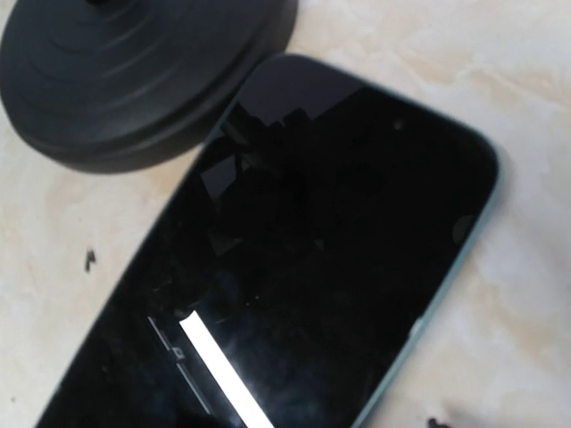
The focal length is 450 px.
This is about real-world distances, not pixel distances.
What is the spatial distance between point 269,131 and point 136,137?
38 millimetres

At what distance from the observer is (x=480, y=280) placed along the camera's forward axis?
101 millimetres

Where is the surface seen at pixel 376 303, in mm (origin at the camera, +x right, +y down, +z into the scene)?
(21, 20, 99)

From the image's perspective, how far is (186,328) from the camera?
0.11m

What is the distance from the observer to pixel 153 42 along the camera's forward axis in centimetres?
12.1

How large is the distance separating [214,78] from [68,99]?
4.6 cm

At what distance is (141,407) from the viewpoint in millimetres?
106

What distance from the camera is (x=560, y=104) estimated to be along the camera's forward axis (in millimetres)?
106

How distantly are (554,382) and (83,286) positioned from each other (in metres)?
0.13

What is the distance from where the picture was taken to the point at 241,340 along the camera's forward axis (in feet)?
0.34

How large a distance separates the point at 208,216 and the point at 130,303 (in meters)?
0.03

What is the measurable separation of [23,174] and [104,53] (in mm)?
55

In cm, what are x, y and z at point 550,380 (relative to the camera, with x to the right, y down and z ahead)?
(6.1, 3.8, 9.1)

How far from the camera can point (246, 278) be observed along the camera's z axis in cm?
10.7

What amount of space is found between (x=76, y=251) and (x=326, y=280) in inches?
3.09

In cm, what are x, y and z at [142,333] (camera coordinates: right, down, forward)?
(-3.5, 3.0, 11.1)

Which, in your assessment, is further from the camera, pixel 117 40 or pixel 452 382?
pixel 117 40

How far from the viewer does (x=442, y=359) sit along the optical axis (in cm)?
9.9

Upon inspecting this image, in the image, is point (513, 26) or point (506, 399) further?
point (513, 26)

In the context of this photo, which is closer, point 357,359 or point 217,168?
point 357,359

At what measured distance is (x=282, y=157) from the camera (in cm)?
11.4
